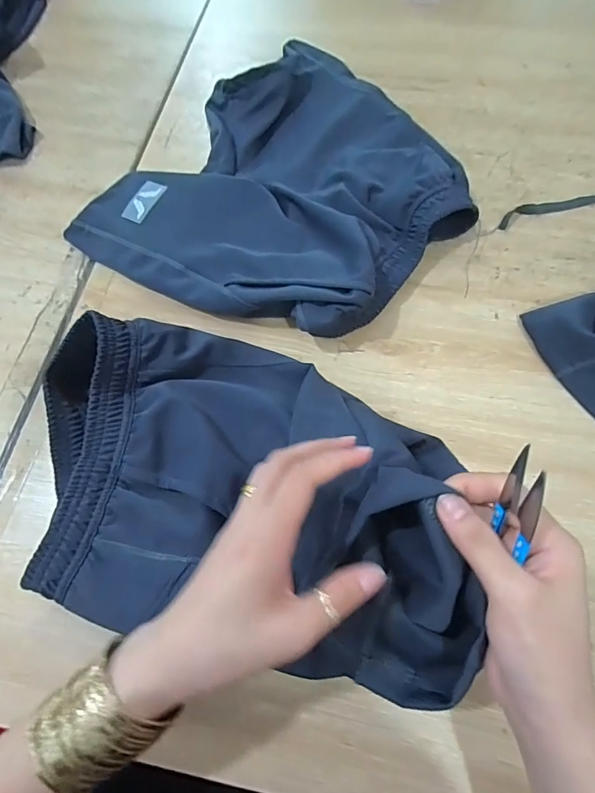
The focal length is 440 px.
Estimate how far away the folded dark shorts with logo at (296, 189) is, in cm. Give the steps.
Edges: (166, 296), (382, 90)
Physical size ≈ 32.5 cm
Apparent size = √((382 − 166)² + (296 − 90)²) = 298 px
Depth = focal length × physical size / apparent size = 440 × 32.5 / 298 = 48.0 cm
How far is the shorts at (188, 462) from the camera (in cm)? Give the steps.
Edges: (52, 471), (481, 585)
Physical size ≈ 31.0 cm
Apparent size = √((481 − 52)² + (585 − 471)²) = 444 px
Depth = focal length × physical size / apparent size = 440 × 31.0 / 444 = 30.7 cm
